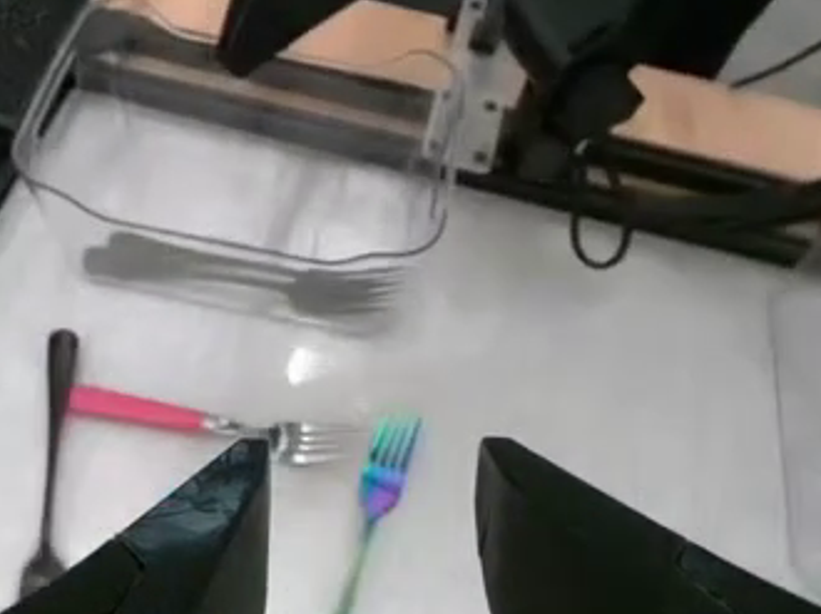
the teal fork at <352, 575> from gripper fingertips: 36.8 centimetres.
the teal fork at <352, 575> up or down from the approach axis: Down.
